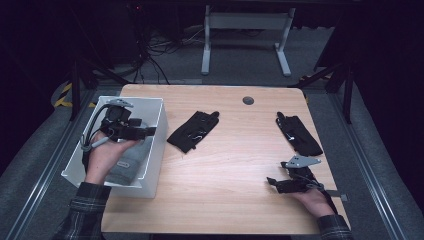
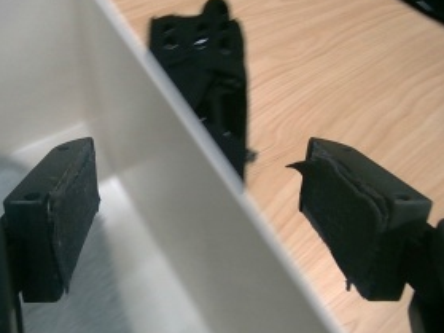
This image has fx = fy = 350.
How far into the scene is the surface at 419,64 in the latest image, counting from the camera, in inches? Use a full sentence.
The range from the camera to the surface at 419,64 in the latest image is 17.3 inches.

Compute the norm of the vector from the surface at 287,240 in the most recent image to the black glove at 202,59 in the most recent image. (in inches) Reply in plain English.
Straight-line distance, the surface at 287,240 in the most recent image to the black glove at 202,59 in the most recent image: 7.0 inches.

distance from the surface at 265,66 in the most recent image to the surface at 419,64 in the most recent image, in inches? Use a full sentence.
Measured point to point, the surface at 265,66 in the most recent image and the surface at 419,64 in the most recent image are 8.0 inches apart.

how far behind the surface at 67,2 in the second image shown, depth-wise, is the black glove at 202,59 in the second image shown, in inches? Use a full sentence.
The depth gap between the surface at 67,2 in the second image shown and the farther black glove at 202,59 in the second image shown is 5.3 inches.

